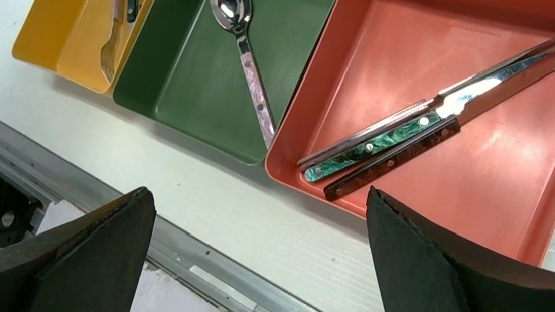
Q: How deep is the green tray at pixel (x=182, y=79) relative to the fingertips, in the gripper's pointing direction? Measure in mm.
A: 245
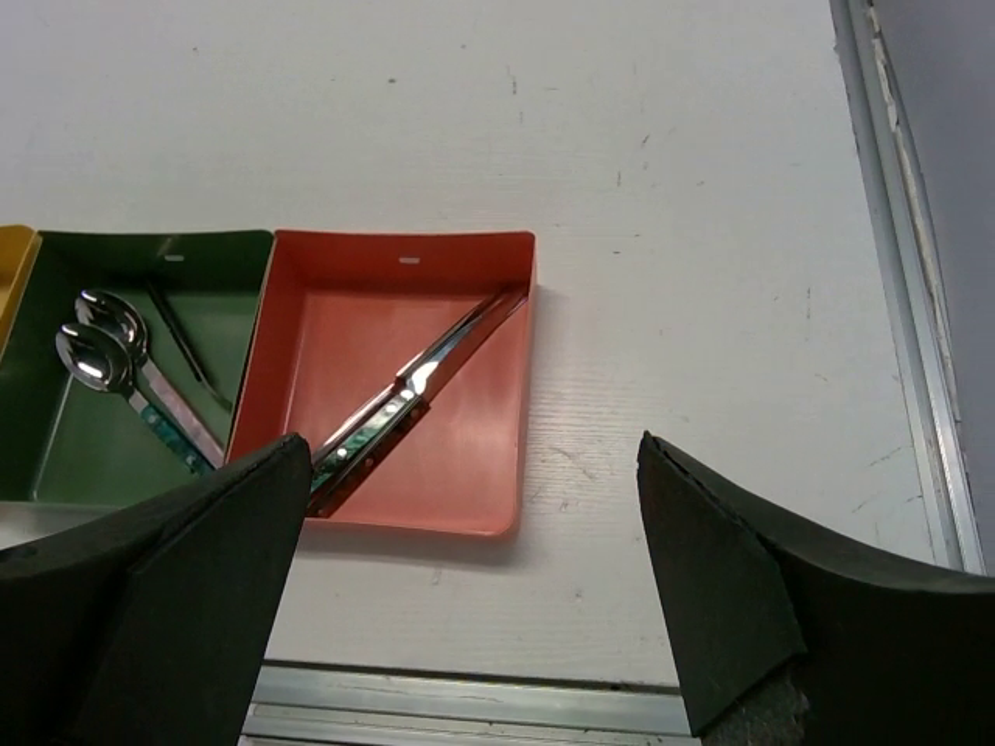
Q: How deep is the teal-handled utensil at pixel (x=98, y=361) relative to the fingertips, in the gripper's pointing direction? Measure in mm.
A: 214
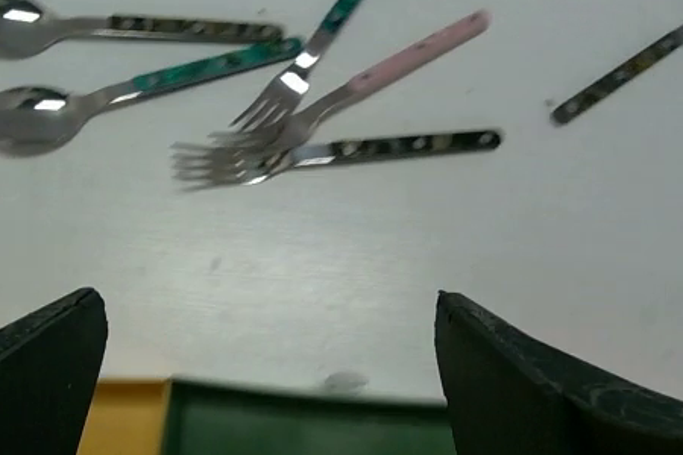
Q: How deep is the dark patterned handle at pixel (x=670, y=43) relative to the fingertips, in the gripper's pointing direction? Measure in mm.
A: 292
